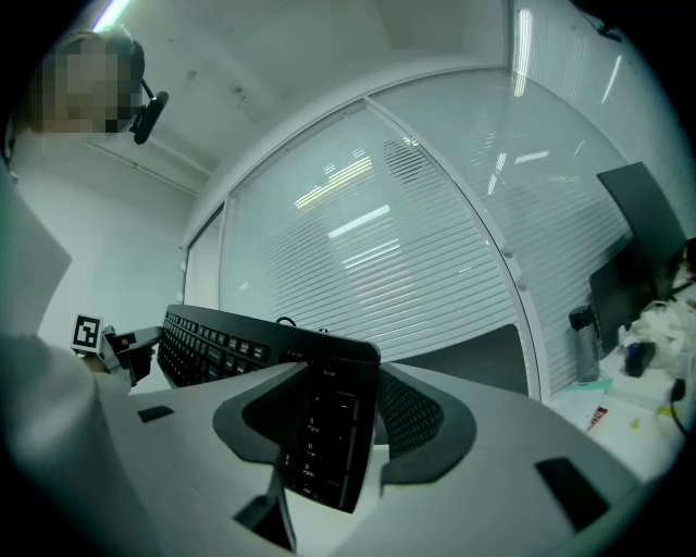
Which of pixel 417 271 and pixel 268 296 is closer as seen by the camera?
pixel 417 271

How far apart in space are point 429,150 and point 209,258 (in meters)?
1.477

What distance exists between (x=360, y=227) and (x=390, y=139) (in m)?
0.448

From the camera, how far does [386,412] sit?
0.289ft

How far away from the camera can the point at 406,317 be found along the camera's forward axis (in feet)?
1.328

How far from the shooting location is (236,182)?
0.987 metres

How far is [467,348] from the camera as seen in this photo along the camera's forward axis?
304 millimetres

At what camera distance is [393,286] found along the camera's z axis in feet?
1.430

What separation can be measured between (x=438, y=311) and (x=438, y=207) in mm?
302

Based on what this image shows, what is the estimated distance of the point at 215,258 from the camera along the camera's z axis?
0.941 m

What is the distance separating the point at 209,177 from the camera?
1.434 metres

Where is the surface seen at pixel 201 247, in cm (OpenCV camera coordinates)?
(-129.1, -30.0, 115.2)

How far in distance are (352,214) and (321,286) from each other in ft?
0.882

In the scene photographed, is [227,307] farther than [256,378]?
Yes

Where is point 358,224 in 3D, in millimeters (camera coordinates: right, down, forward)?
(35, -188, 525)

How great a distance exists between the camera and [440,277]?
0.388 meters

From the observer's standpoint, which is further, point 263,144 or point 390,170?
point 263,144

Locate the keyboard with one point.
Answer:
[212,343]
